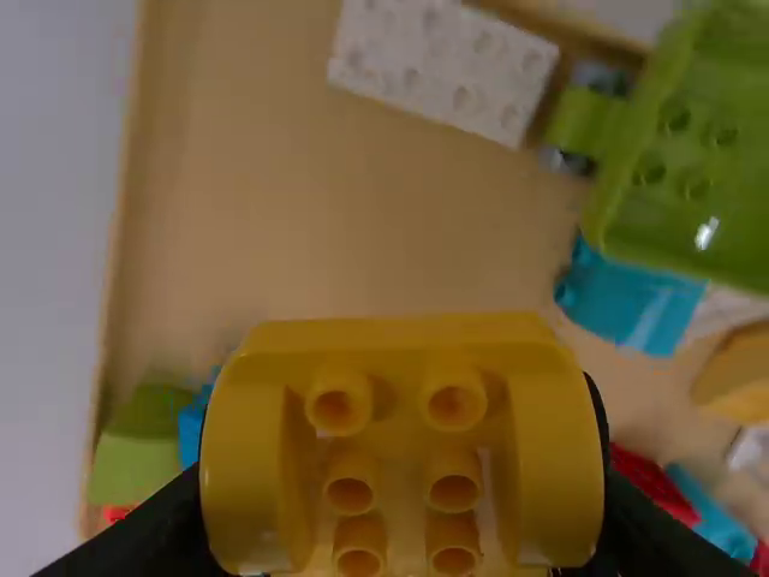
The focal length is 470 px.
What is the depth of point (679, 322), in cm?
15.0
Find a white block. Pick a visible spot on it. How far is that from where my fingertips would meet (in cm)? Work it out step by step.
Where the fingertips would meet: at (397, 463), depth: about 9.5 cm
White block: at (446, 61), depth: about 13.8 cm
Ahead = object depth - fingertip depth = 13.8 - 9.5 = 4.3 cm
Right of the fingertips: about 1.5 cm
Down from the fingertips: about -10.3 cm
Straight-line distance = sqrt(ahead^2 + right^2 + down^2) = sqrt(4.3^2 + 1.5^2 + (-10.3)^2) = 11.3 cm
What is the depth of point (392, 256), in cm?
17.0
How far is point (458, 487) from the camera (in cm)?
6.9
